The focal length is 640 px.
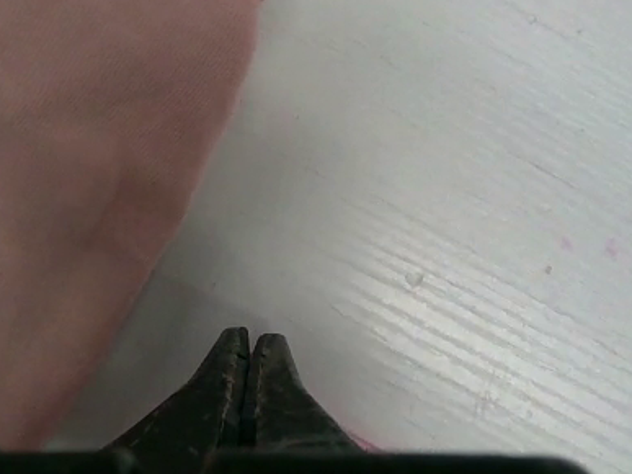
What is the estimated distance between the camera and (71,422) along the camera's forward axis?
0.154 m

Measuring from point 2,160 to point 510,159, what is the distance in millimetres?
113

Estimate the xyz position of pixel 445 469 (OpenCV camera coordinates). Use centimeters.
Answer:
(0.7, 1.2, 3.4)

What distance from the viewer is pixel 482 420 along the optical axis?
0.512ft

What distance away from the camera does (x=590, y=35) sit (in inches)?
6.33

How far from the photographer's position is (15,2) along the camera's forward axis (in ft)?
0.358

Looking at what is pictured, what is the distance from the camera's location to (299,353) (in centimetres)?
15.6

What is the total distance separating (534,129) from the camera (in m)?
0.159

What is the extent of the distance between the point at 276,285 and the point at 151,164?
4.8 cm

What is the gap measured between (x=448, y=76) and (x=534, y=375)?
2.97 inches

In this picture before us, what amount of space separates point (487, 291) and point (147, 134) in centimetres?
8.8

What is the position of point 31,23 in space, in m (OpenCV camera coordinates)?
(-0.049, -0.037, 0.110)

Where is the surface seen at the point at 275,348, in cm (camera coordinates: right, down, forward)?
(-0.8, 2.3, 12.9)

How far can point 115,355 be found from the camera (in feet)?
0.508

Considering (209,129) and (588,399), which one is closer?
(209,129)

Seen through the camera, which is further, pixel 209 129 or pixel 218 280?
pixel 218 280

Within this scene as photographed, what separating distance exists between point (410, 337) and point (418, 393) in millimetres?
14

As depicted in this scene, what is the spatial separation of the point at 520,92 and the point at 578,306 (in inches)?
2.12

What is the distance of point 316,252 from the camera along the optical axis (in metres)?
0.157

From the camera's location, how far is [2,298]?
0.120m

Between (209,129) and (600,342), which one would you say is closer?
(209,129)
